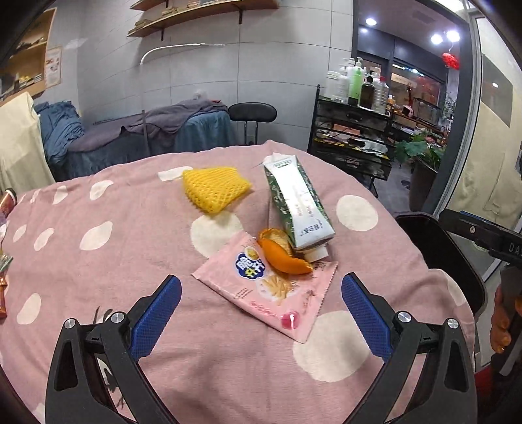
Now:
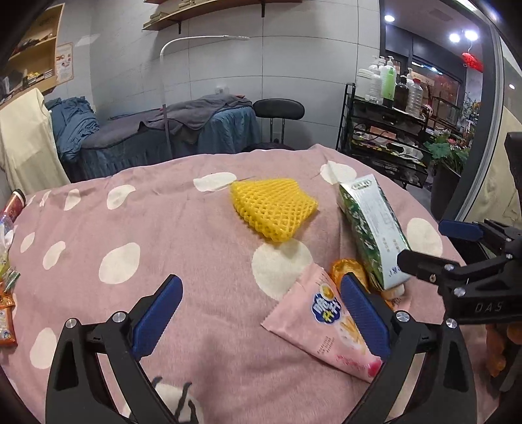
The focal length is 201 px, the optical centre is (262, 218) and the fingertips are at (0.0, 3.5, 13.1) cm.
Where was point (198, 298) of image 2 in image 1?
[148, 254]
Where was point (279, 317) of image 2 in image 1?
[206, 269]
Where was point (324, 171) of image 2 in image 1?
[267, 161]
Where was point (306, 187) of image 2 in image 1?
[247, 173]
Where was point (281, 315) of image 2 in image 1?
[208, 268]
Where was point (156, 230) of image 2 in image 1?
[125, 211]
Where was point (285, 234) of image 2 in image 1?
[215, 205]
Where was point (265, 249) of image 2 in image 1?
[203, 219]
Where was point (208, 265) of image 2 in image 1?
[158, 232]
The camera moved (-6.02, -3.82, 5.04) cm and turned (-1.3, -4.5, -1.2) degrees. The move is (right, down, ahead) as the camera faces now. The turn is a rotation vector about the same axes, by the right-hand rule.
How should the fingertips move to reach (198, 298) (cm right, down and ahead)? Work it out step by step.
In image 1: (148, 254)
Lens distortion: significant, but it mostly cancels in the depth
With the camera's turn undone = (148, 254) rotated by (1.3, 4.5, 1.2) degrees = (168, 246)
Shift in y = 246 - 298 = -52 px
Pixels from centre = 246 - 218 = 28 px
Depth = (focal length × move down - pixels from centre × move ahead) / shift = (201 × (-3.82) - 28 × 5.04) / (-52) = (-767.82 - 141.12) / (-52) = -908.94 / (-52) = 17.5 cm
Right of the camera ≈ -6.1 cm
Down from the camera ≈ 7.6 cm
Offset = (right, down, depth) - fingertips = (-6.1, 7.6, 17.5) - (0.0, 3.5, 13.1) = (-6.1, 4.1, 4.4) cm
Would the fingertips close on that exact spot? no
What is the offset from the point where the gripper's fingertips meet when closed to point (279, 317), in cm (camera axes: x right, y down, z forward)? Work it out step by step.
In image 1: (206, 269)
Lens distortion: too large to triangulate
Estimated depth ≈ 16.2 cm
Right of the camera ≈ 1.5 cm
Down from the camera ≈ 8.7 cm
Offset = (right, down, depth) - fingertips = (1.5, 8.7, 16.2) - (0.0, 3.5, 13.1) = (1.5, 5.2, 3.1) cm
Would the fingertips close on that exact spot? no
